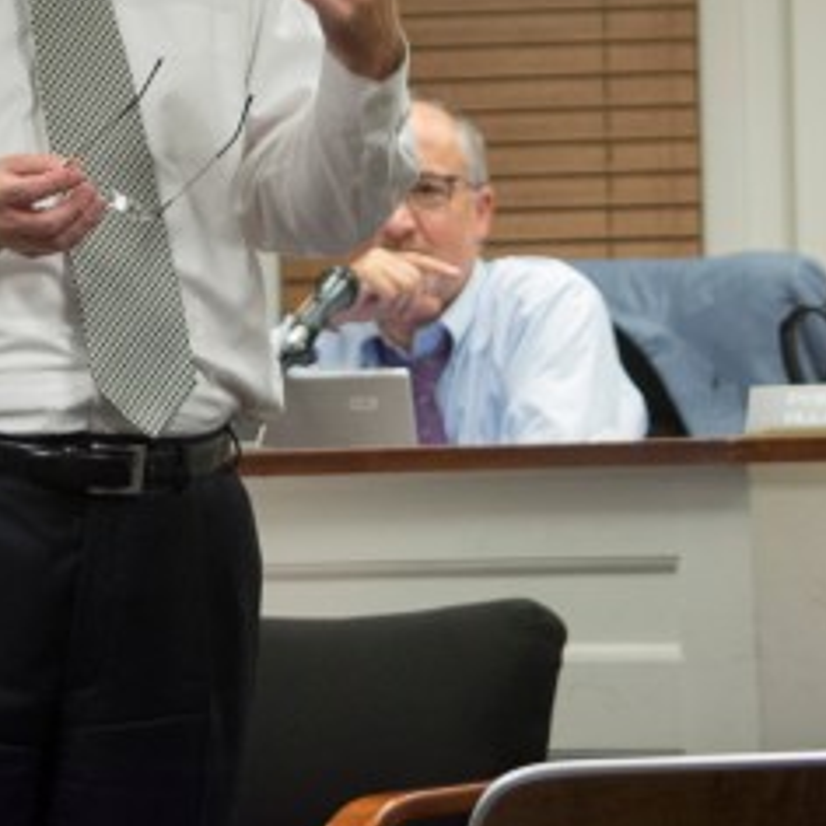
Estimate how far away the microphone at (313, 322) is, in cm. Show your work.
Edges: (351, 270), (281, 364)
Physical size across the view ≈ 14.2 cm
Size in the image = √((351 − 281)² + (364 − 270)²) = 117 px
Focal length ≈ 6080 px
Depth = focal length × physical size ÷ size in the image = 6080 × 14.2 ÷ 117 = 737.9 cm
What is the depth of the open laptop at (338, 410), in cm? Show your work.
Edges: (259, 439), (417, 439)
Physical size across the view ≈ 18.3 cm
Size in the image = 417 − 259 = 158 px
Depth = focal length × physical size ÷ size in the image = 6080 × 18.3 ÷ 158 = 704.2 cm
